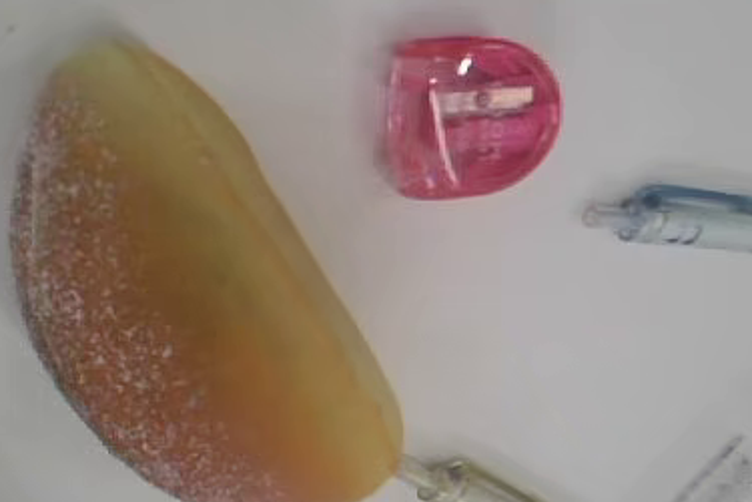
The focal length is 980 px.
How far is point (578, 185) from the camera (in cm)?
25.9
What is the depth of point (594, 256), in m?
0.268
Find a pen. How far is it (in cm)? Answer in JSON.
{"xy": [666, 211], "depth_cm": 26.0}
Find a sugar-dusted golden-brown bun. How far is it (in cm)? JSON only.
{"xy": [193, 332], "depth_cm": 18.3}
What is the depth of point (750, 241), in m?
0.270
